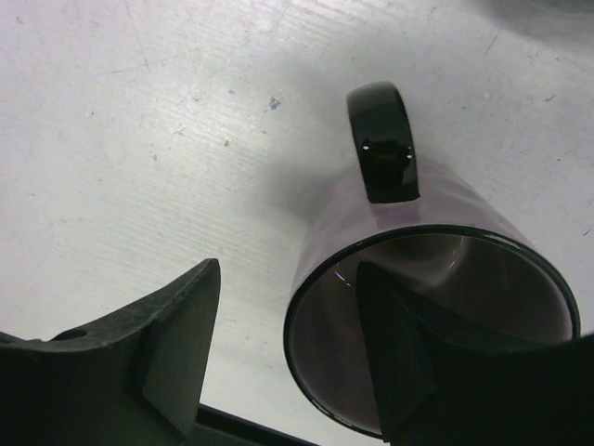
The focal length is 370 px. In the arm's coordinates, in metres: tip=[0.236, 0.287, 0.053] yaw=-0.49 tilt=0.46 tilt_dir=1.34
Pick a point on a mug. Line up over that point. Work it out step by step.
Mug: at (399, 213)
Spot straight below the gripper: (300, 220)
Error right in the picture ≈ 0.036 m
Error up in the picture ≈ 0.039 m
Picture right, in the arm's axes = (cos(yaw), sin(yaw)) = (cos(-0.49), sin(-0.49)) = (0.882, -0.471)
Picture up, in the arm's axes = (-sin(yaw), cos(yaw)) = (0.471, 0.882)
Move = error right · picture right + error up · picture up = 0.036 · (0.882, -0.471) + 0.039 · (0.471, 0.882) = (0.050, 0.017) m
Goal = tip + move = (0.236, 0.287) + (0.050, 0.017) = (0.286, 0.304) m
Distance to move = √(0.050² + 0.017²) = 0.053 m
Lined up to begin with (within 0.02 m)? 0.053 ≥ 0.02, so no
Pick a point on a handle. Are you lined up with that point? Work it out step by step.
Handle: at (382, 135)
Spot straight below the gripper: (300, 220)
Error right in the picture ≈ 0.030 m
Error up in the picture ≈ 0.059 m
Picture right, in the arm's axes = (cos(yaw), sin(yaw)) = (cos(-0.49), sin(-0.49)) = (0.882, -0.471)
Picture up, in the arm's axes = (-sin(yaw), cos(yaw)) = (0.471, 0.882)
Move = error right · picture right + error up · picture up = 0.030 · (0.882, -0.471) + 0.059 · (0.471, 0.882) = (0.054, 0.038) m
Goal = tip + move = (0.236, 0.287) + (0.054, 0.038) = (0.290, 0.325) m
Distance to move = √(0.054² + 0.038²) = 0.066 m
Lined up (within 0.02 m)? 0.066 ≥ 0.02, so no
